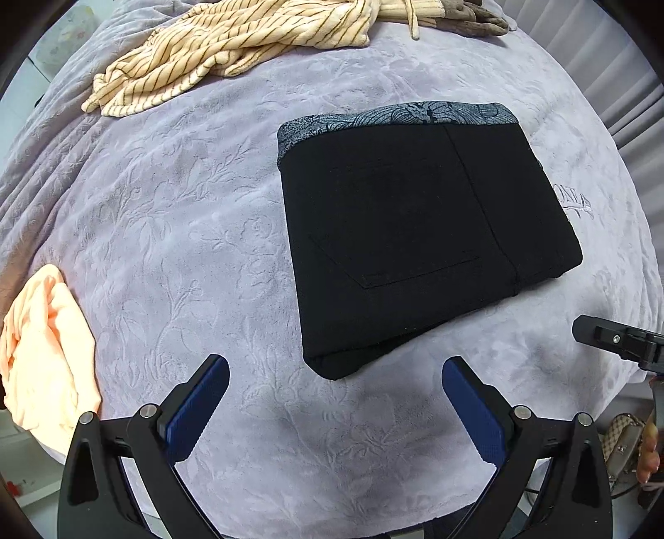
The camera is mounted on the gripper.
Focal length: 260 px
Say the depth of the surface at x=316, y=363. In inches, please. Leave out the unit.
7.4
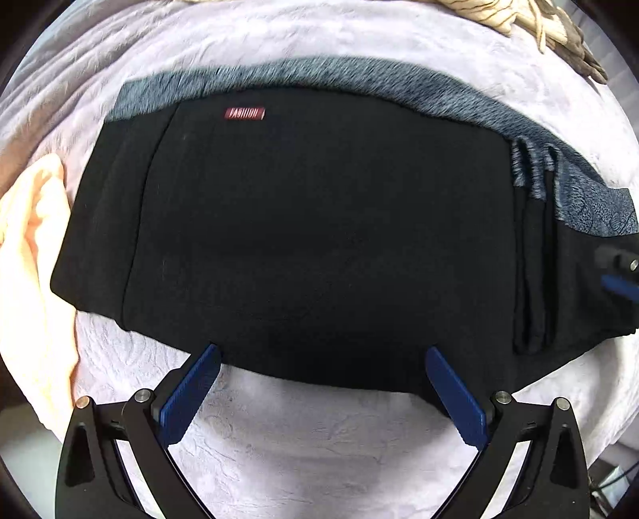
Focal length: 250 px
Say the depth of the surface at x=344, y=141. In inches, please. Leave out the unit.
5.1
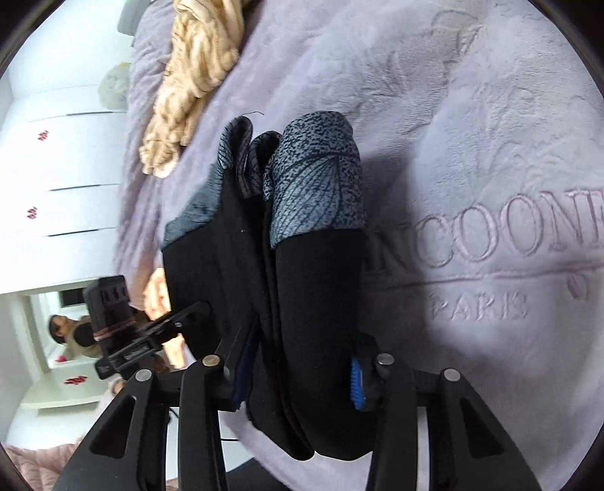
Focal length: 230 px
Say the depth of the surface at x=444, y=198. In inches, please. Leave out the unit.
3.7
